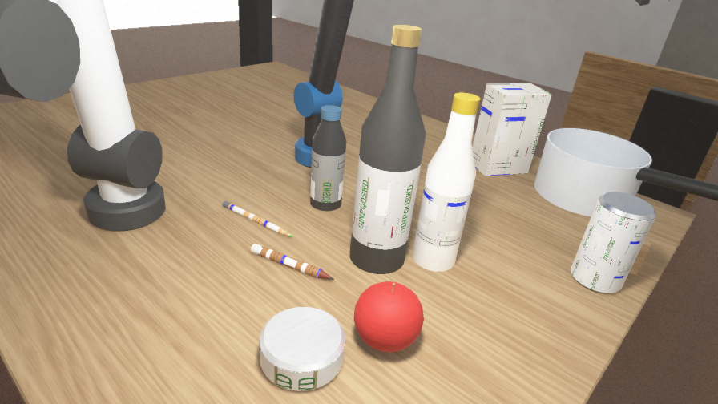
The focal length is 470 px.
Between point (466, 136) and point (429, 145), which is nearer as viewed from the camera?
point (466, 136)

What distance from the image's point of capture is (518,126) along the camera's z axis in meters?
0.856

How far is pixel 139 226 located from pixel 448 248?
422 millimetres

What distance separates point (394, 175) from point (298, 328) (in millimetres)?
200

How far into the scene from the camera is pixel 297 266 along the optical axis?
597 millimetres

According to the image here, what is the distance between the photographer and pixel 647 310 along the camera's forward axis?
155.8cm

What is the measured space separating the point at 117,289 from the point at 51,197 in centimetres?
26.0

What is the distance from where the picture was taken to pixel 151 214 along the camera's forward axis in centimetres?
65.6

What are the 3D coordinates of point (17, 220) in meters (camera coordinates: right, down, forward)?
(-0.471, 0.025, 0.646)

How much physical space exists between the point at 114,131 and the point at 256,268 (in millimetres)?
247

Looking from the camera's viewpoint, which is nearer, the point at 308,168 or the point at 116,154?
the point at 116,154

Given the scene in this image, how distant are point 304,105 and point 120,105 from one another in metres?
0.310

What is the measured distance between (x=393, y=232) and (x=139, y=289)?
31.0 centimetres

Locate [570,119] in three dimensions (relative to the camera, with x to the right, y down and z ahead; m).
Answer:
(1.147, -0.446, 2.545)

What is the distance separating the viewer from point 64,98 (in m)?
1.049

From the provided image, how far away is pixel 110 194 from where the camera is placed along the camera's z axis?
0.634 m

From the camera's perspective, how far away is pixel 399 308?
46.8 centimetres

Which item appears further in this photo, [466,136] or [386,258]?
[386,258]

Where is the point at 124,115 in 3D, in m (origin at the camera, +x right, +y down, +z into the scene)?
(-0.296, -0.110, 0.592)

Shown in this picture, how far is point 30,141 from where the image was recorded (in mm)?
854

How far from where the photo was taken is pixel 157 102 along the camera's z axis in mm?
1082

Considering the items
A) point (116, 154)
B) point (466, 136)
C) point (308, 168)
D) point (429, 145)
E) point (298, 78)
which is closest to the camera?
point (466, 136)

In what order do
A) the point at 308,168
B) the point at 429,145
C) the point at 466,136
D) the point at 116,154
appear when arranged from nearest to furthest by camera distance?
the point at 466,136 → the point at 116,154 → the point at 308,168 → the point at 429,145
